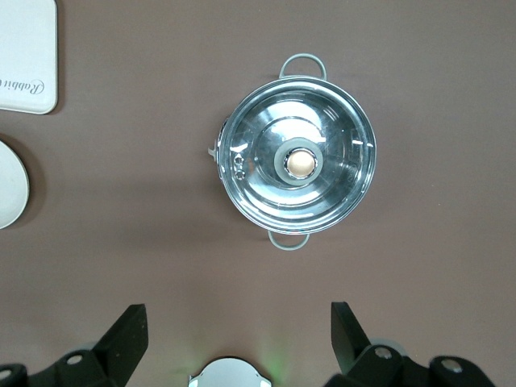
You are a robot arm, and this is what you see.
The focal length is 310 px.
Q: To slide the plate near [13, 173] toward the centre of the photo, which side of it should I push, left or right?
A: left
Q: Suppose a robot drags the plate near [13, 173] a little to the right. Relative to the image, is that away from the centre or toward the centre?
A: toward the centre
